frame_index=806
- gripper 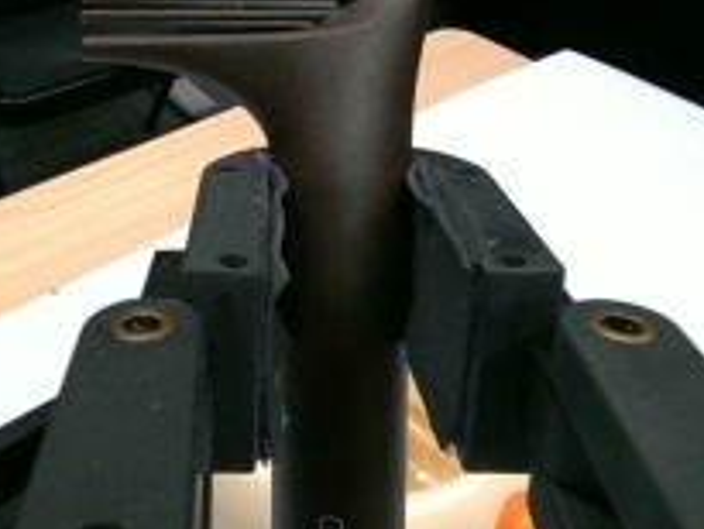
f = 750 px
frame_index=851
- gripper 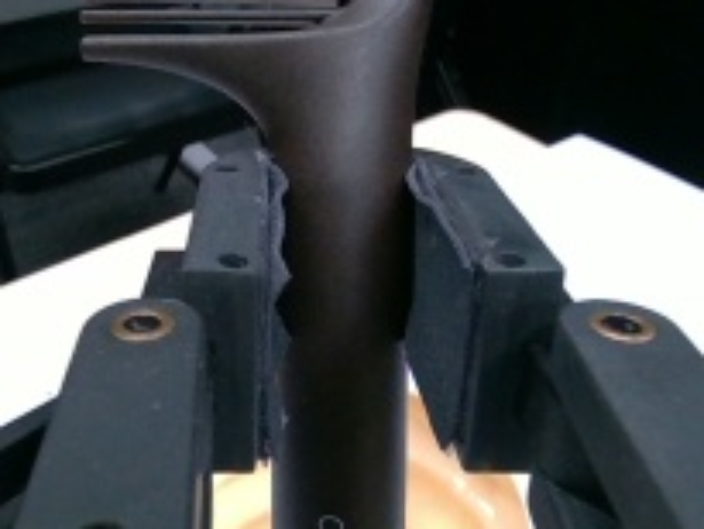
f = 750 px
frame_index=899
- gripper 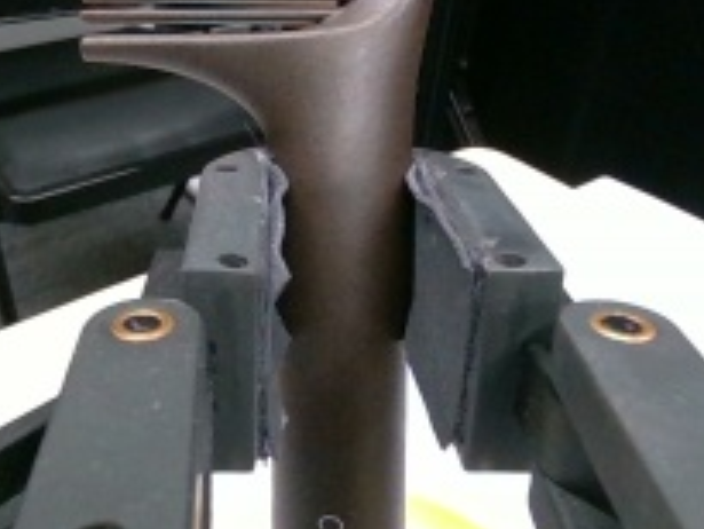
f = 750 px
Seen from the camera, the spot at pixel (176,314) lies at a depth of 74 millimetres.
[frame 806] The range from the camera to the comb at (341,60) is 94 millimetres.
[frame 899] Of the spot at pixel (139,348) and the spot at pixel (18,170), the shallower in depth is the spot at pixel (139,348).
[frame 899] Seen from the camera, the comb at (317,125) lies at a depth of 96 millimetres.
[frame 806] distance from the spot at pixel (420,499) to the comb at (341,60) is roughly 102 millimetres
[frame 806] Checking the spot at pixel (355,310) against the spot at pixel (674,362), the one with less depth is the spot at pixel (674,362).
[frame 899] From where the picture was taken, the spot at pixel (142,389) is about 64 millimetres away.
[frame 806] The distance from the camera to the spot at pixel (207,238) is 82 millimetres.
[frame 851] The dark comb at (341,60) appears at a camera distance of 94 millimetres.
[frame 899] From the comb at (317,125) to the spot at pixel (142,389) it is 45 millimetres.
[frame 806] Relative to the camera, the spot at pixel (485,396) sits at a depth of 84 millimetres.
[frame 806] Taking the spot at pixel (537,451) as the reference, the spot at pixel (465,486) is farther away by 81 millimetres.
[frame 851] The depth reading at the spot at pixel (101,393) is 63 millimetres.
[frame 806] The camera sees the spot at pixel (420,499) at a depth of 161 millimetres.
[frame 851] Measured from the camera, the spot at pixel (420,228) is 97 millimetres away.
